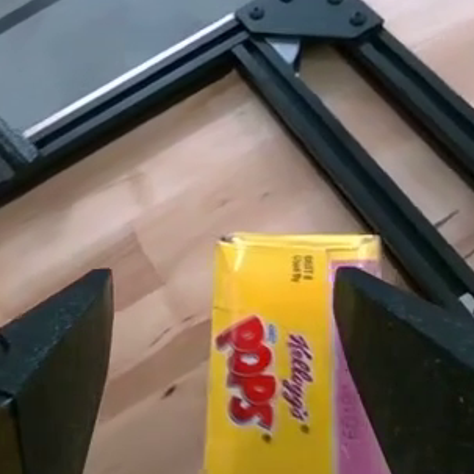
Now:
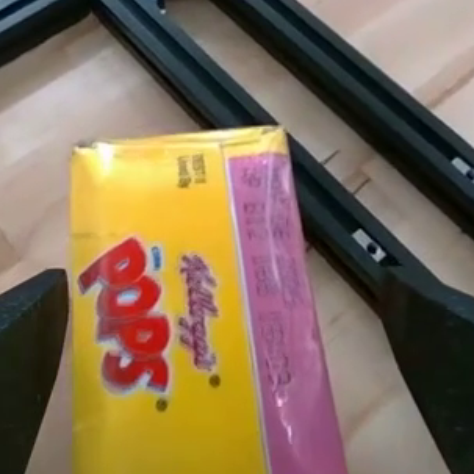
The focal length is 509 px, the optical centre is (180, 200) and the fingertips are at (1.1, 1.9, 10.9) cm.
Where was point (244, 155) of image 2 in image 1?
[344, 255]
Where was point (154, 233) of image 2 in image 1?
[270, 314]
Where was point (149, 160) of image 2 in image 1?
[271, 256]
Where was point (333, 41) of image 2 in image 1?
[459, 107]
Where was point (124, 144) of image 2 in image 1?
[254, 241]
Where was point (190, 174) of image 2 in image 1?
[300, 271]
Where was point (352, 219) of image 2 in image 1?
[461, 283]
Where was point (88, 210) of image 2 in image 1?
[225, 290]
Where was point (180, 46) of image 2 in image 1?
[311, 107]
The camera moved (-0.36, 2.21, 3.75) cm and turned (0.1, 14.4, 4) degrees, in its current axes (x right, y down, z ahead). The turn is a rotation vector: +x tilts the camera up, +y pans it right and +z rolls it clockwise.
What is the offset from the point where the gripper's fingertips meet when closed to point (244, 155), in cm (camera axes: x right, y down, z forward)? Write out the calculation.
Same point in image 1: (344, 255)
Lens distortion: small
Corrected for the turn = (344, 255) rotated by (-0.1, -14.4, -4) degrees = (214, 247)
Disparity in y = 247 - 155 = 92 px
Pixels from centre = 247 - 200 = 47 px
Depth = (focal length · move down - pixels from centre · move ahead) / disparity = (509 · 2.21 - 47 · 3.75) / 92 = (1124.89 - 176.25) / 92 = 948.64 / 92 = 10.3 cm
Right of the camera = (x - centre x) · depth / focal length = (244 - 180) · 10.3 / 509 = 1.3 cm
Down from the camera = (y - centre y) · depth / focal length = (155 - 200) · 10.3 / 509 = -0.9 cm
From the fingertips = (right, down, depth) - fingertips = (1.3, -0.9, 10.3) - (1.1, 1.9, 10.9) = (0.2, -2.8, -0.6) cm
Would the fingertips close on that exact spot? no
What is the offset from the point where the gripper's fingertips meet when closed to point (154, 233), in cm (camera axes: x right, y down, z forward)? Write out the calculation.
Same point in image 1: (270, 314)
Lens distortion: small
Corrected for the turn = (270, 314) rotated by (-0.1, -14.4, -4) degrees = (149, 311)
Disparity in y = 311 - 233 = 78 px
Pixels from centre = 311 - 200 = 111 px
Depth = (focal length · move down - pixels from centre · move ahead) / disparity = (509 · 2.21 - 111 · 3.75) / 78 = (1124.89 - 416.25) / 78 = 708.64 / 78 = 9.1 cm
Right of the camera = (x - centre x) · depth / focal length = (154 - 180) · 9.1 / 509 = -0.5 cm
Down from the camera = (y - centre y) · depth / focal length = (233 - 200) · 9.1 / 509 = 0.6 cm
From the fingertips = (right, down, depth) - fingertips = (-0.5, 0.6, 9.1) - (1.1, 1.9, 10.9) = (-1.6, -1.3, -1.8) cm
Would the fingertips close on that exact spot? no
